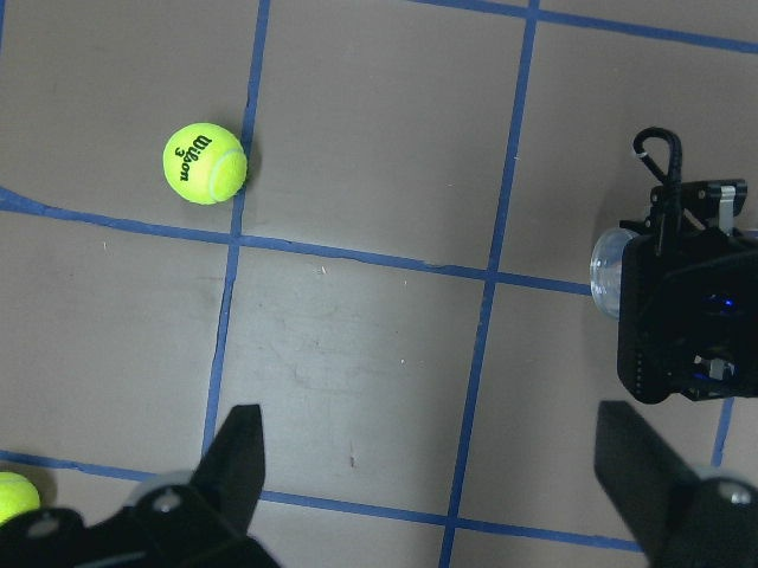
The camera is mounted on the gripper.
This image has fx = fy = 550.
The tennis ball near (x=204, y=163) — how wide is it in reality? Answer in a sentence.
From the image, the width of the tennis ball near (x=204, y=163) is estimated at 6.6cm.
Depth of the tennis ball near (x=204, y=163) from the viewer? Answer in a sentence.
Relative to the camera, the tennis ball near (x=204, y=163) sits at a depth of 43.7cm.
